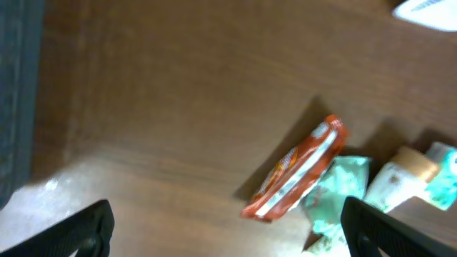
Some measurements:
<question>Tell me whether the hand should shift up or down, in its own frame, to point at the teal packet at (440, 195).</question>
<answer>down</answer>
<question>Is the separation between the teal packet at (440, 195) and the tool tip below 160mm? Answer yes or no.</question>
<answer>no</answer>
